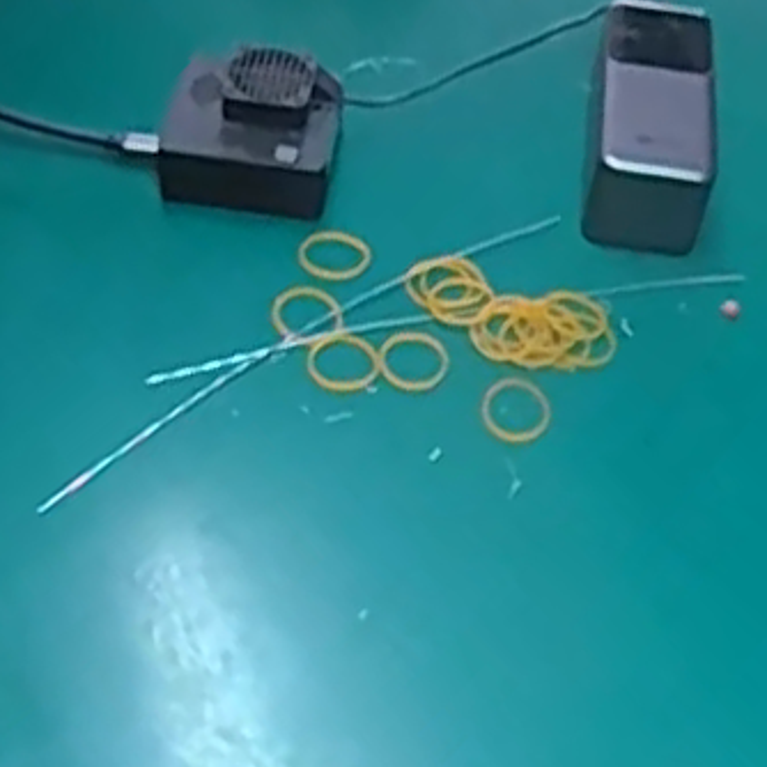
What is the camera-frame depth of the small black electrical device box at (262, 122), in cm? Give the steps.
Edge pixels: (158, 133), (340, 133)
Actual size across the line of sight ≈ 8.7 cm
Size in the image = 340 - 158 = 182 px
Focal length ≈ 1390 px
Depth = focal length × actual size / size in the image = 1390 × 8.7 / 182 = 66.4 cm
